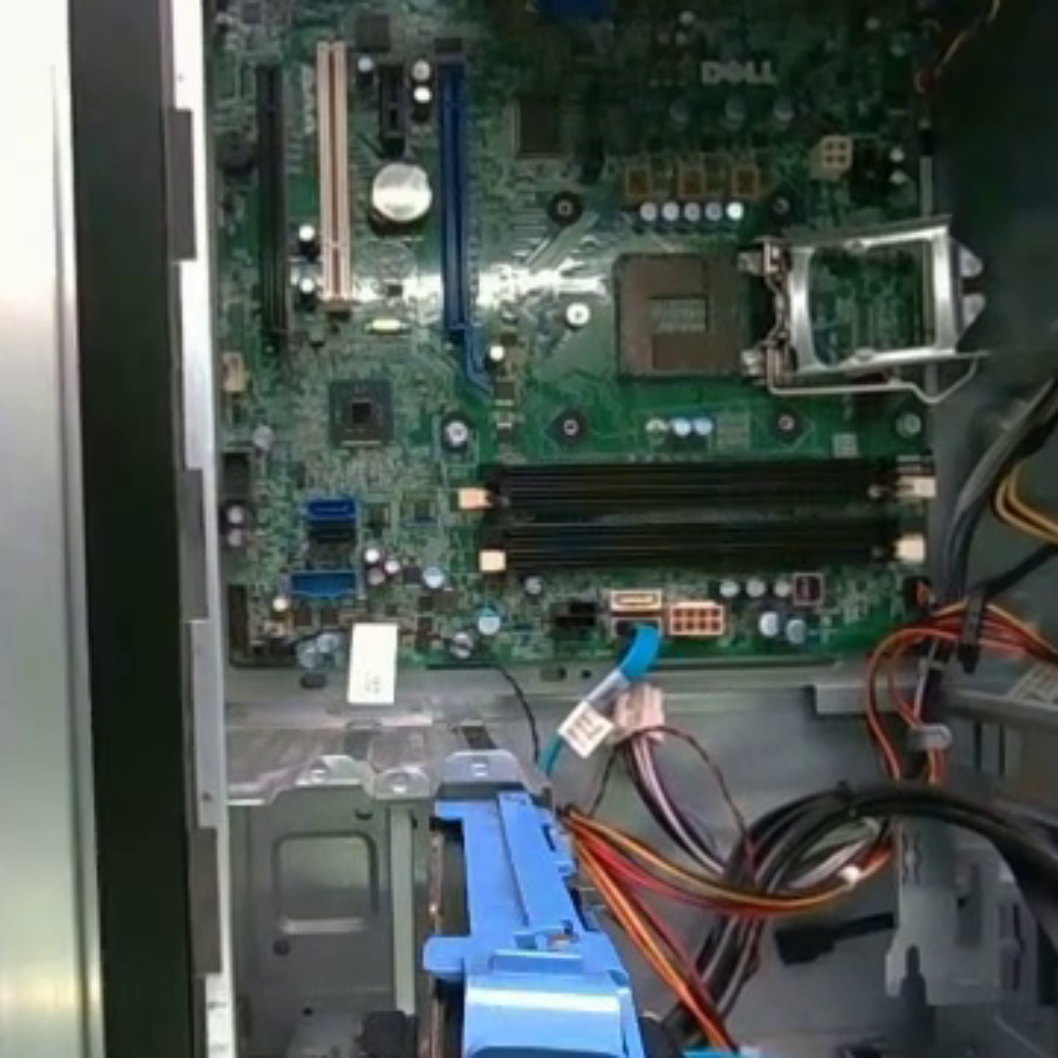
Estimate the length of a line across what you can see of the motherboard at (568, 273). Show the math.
Real span ≈ 22.0 cm
Edges: (568, 19), (568, 662)
Apparent span = 662 - 19 = 643 px
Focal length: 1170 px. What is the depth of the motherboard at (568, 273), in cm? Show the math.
Depth = focal length × real span / apparent span = 1170 × 22.0 / 643 = 40.0 cm
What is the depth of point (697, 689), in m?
0.410
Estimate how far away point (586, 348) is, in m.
0.397
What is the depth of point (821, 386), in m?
0.399
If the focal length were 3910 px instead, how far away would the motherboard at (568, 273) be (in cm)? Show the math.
Depth = focal length × real span / apparent span = 3910 × 22.0 / 643 = 133.8 cm
